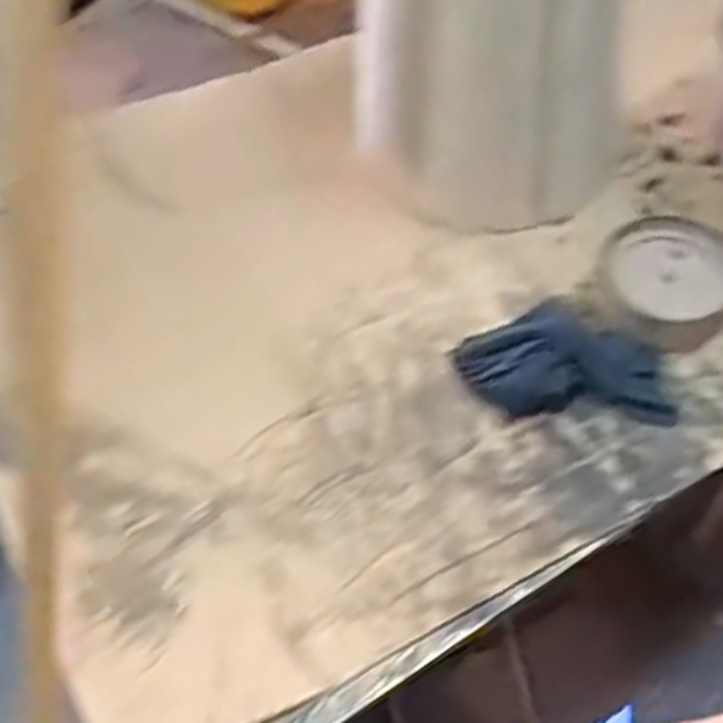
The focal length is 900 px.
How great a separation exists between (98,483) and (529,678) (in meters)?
0.824

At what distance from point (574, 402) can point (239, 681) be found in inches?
11.89

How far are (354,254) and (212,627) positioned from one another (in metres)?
0.323

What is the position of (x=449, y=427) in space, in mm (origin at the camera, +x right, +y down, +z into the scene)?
(63, 48, 647)

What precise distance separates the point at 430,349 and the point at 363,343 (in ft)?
0.165

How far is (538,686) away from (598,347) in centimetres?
75.7

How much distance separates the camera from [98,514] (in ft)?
2.007

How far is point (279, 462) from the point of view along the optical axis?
0.636 metres

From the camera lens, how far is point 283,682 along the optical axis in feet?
1.745

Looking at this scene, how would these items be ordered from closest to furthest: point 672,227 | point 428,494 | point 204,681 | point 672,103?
1. point 204,681
2. point 428,494
3. point 672,227
4. point 672,103

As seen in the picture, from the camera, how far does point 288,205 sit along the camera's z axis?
77.0 centimetres

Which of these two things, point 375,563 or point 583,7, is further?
point 583,7

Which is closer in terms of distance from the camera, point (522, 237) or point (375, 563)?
point (375, 563)

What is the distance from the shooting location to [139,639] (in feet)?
1.808

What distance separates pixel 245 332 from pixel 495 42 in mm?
271

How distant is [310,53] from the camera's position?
32.78 inches

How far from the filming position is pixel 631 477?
612 mm

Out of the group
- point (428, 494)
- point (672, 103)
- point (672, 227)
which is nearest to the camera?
point (428, 494)

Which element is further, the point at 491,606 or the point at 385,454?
the point at 385,454

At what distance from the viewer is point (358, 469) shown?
0.633 meters

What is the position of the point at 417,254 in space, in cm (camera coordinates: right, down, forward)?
(4.7, -8.1, 74.1)

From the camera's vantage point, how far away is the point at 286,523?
1.989ft

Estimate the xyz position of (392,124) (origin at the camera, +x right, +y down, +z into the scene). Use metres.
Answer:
(0.027, -0.180, 0.749)
